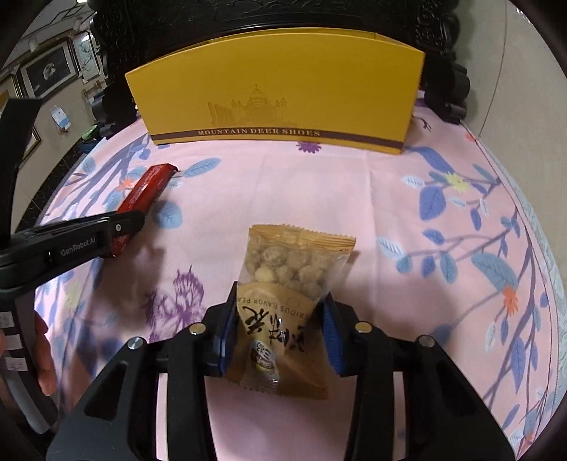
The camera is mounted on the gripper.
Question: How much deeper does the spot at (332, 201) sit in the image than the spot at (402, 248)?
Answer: 0.030 metres.

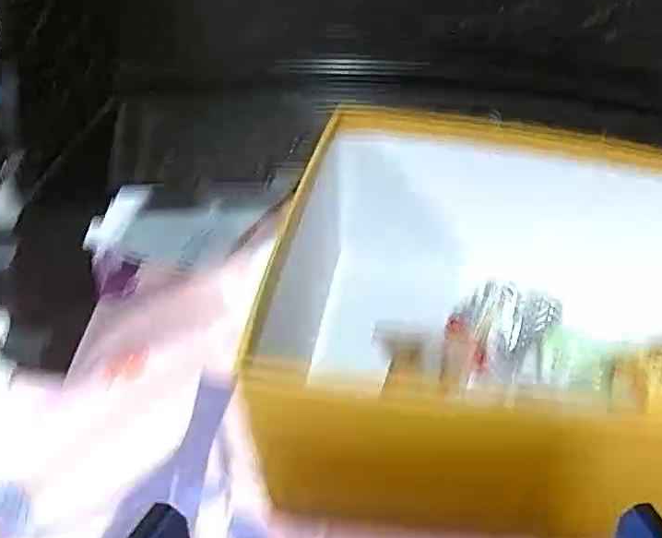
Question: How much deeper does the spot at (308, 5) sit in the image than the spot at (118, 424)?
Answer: 0.077 metres.

